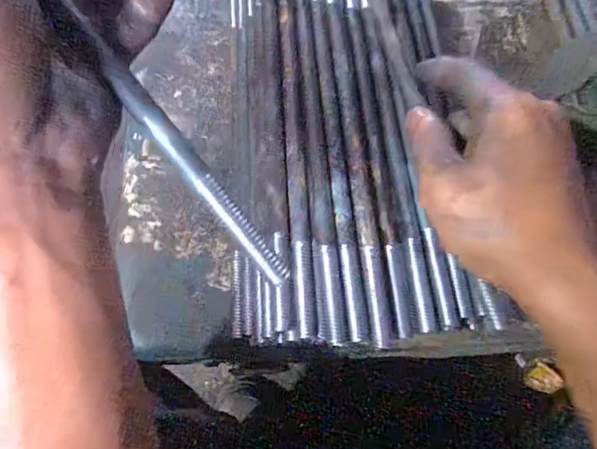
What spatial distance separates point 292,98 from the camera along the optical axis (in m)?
0.30

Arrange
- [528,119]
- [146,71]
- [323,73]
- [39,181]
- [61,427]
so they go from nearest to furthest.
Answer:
[39,181], [61,427], [528,119], [323,73], [146,71]

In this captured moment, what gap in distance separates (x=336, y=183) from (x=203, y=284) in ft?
0.38

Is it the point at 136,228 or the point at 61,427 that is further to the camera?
the point at 136,228

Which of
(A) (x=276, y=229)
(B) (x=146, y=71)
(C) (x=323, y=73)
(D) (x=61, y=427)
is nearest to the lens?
(D) (x=61, y=427)

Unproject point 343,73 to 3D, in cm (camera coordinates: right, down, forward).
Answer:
(3.2, -10.9, 31.3)

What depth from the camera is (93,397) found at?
178mm

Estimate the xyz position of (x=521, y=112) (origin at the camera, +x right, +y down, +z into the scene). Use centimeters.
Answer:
(10.1, -5.1, 20.2)

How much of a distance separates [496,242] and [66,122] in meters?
0.19

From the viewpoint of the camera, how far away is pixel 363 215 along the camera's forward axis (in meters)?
0.28

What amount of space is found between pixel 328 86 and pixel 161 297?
7.34 inches

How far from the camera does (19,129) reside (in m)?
0.14

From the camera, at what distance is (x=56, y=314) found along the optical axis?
16.4cm

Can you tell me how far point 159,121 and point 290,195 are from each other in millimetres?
117

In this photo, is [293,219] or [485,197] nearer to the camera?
[485,197]

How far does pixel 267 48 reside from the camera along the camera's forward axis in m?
0.32

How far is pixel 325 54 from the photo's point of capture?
31.5 cm

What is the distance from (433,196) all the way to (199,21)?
0.27 meters

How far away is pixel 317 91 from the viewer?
0.30m

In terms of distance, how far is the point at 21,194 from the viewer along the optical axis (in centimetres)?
14.7

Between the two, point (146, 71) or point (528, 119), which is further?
point (146, 71)

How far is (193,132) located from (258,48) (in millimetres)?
83

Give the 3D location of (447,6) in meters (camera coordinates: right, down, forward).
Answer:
(0.138, -0.203, 0.405)
